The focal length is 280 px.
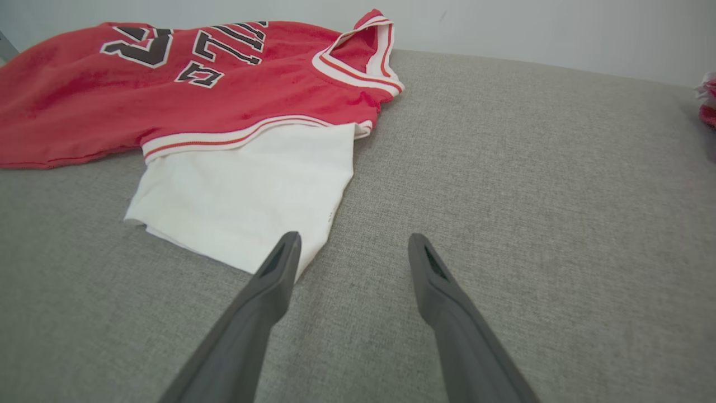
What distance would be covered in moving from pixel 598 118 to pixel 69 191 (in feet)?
1.316

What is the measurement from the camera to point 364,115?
0.639 feet

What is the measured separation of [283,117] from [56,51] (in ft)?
0.806

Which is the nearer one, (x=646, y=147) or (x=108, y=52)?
(x=646, y=147)

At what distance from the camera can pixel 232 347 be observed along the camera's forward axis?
0.064 metres

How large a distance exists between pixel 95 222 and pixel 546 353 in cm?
26.7

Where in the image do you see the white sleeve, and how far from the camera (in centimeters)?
[246,196], 16.5 centimeters

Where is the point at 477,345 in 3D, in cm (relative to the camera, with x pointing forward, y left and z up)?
(6.5, -2.8, -2.9)

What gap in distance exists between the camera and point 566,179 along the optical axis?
0.161m

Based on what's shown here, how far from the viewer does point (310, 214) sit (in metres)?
0.154

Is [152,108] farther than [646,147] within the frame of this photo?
Yes

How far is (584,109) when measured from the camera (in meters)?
0.204

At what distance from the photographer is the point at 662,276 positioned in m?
0.124

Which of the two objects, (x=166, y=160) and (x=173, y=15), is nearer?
(x=166, y=160)

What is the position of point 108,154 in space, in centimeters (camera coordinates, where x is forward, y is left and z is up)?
(21.8, 20.4, 5.5)

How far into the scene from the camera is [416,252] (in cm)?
10.1

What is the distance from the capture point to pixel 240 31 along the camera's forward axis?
0.924 ft

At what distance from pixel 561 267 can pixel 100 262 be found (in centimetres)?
25.4
